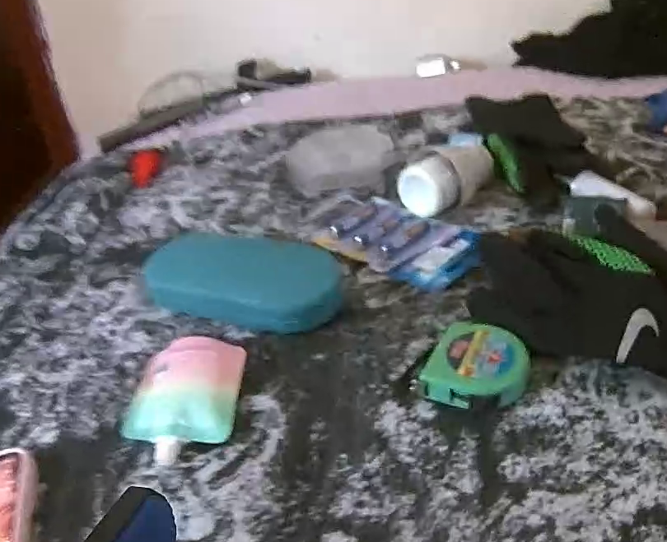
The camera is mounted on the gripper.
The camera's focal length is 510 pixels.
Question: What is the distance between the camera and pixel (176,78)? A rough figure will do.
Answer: 93 centimetres

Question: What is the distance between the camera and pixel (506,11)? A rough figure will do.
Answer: 76 centimetres

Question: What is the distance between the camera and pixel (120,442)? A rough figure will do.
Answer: 35 centimetres

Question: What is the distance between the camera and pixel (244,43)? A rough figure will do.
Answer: 87 centimetres

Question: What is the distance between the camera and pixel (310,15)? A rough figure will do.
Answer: 83 centimetres

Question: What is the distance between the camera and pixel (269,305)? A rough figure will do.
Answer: 39 centimetres

